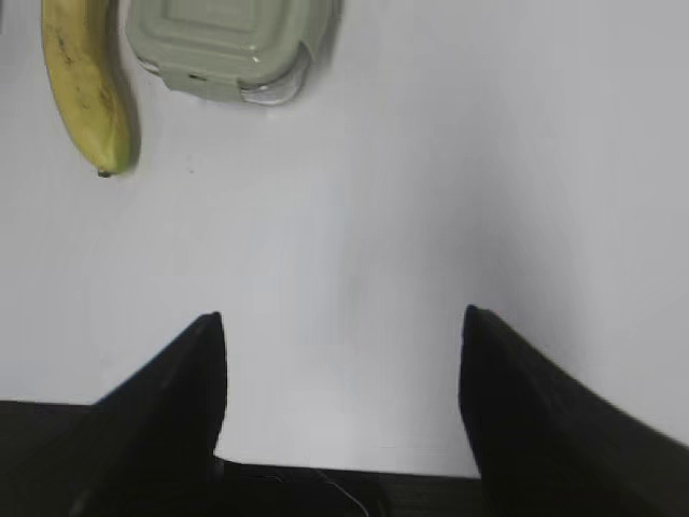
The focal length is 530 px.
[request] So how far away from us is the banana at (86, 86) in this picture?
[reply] ~316 mm
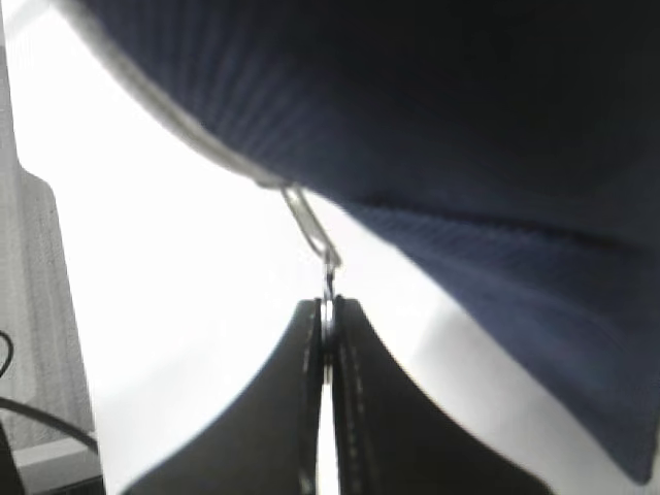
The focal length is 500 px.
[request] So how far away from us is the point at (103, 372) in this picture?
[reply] ~237 mm
